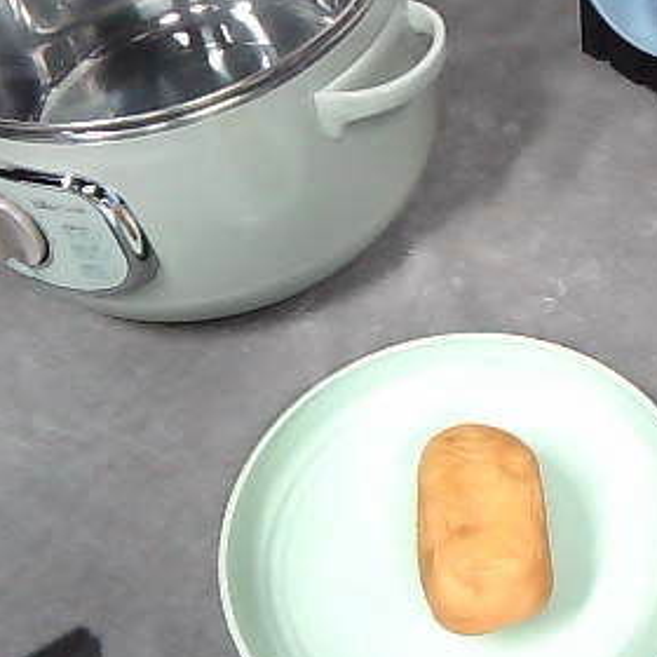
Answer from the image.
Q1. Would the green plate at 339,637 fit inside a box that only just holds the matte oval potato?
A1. no

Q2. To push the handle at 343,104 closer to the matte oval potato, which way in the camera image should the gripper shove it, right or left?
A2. right

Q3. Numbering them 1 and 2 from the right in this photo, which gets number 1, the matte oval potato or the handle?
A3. the matte oval potato

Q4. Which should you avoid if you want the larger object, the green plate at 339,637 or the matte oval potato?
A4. the matte oval potato

